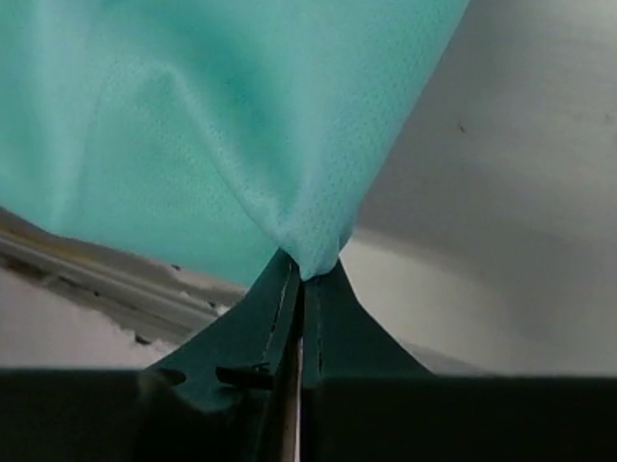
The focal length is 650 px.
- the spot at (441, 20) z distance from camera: 5.6 inches
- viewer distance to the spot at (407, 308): 9.8 inches
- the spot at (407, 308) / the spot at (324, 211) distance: 5.2 inches
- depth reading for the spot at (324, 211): 5.0 inches
